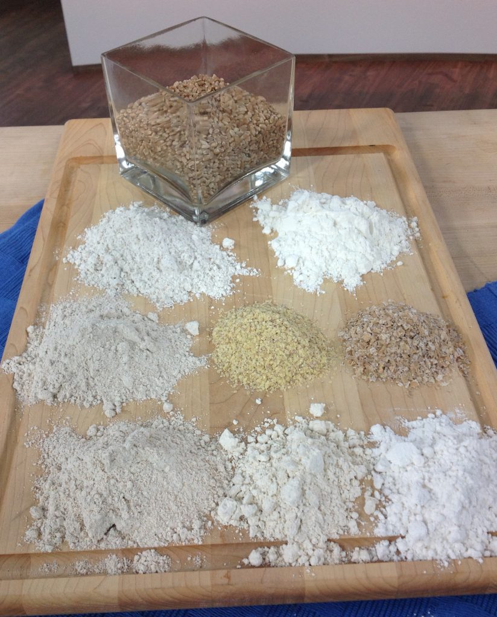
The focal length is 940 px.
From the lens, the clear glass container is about 66.8 cm away.
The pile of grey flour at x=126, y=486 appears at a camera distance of 55.2 cm.
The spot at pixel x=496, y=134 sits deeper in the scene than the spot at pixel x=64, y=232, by 12.6 cm.
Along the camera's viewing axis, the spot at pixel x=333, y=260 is 68.4 cm out.
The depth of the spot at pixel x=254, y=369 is 61.7 cm.
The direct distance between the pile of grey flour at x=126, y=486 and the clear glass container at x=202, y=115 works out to 27.1 cm.
